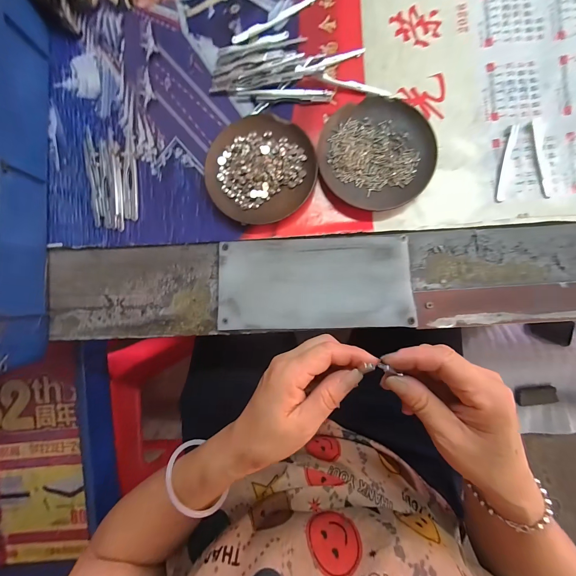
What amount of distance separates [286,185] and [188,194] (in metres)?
0.112

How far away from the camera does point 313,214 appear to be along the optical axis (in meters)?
0.295

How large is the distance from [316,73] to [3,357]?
419 mm

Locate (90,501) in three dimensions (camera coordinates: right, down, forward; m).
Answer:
(-0.289, 0.312, 0.406)

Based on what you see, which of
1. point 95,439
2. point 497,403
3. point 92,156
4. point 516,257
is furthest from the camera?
point 95,439

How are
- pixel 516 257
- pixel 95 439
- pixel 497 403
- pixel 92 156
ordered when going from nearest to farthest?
pixel 497 403, pixel 516 257, pixel 92 156, pixel 95 439

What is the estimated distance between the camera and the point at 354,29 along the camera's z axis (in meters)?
0.308

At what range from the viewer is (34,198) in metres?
0.300

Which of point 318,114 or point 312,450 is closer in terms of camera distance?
point 318,114

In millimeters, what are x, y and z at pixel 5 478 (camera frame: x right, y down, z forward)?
(-501, 337, 491)

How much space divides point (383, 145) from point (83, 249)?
13.75 inches

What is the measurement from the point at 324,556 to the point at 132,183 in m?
0.403

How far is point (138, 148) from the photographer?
31.8 centimetres

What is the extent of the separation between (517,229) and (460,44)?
0.208m

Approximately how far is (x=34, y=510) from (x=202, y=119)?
2.268 ft

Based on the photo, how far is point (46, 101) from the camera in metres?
0.323

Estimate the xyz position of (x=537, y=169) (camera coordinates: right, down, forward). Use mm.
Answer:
(254, -121, 283)

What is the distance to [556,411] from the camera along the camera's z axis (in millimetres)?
808

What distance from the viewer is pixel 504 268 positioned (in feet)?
0.920

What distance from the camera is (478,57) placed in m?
0.296

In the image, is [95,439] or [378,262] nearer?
[378,262]

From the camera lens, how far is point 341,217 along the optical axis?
29.4 cm

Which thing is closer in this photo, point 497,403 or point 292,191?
point 497,403
